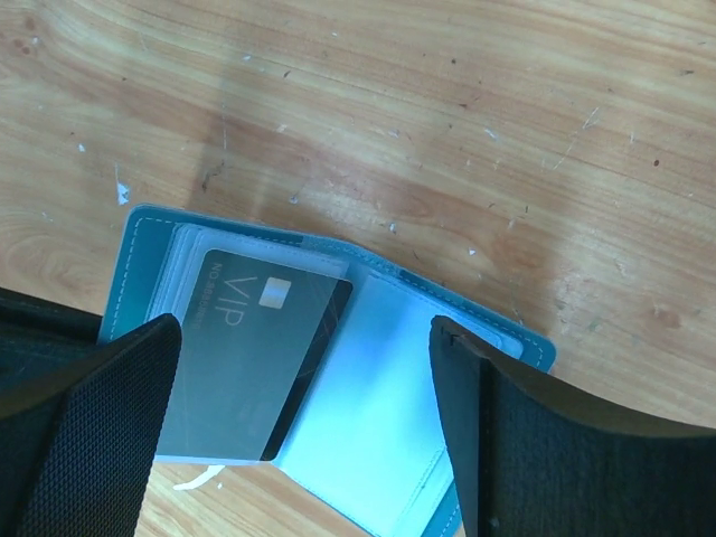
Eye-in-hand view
What distance is the card holder at (302, 388) from the robot's fingertips?
(A) 138 millimeters
(B) 49 millimeters
(C) 82 millimeters
(D) 231 millimeters
(B)
Along the gripper's forward direction, how far do the fingertips have left to the black VIP card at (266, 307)?
(A) 25 millimeters
(B) 14 millimeters
(B)
do i go right to grab the black VIP card?
(A) No
(B) Yes
(A)
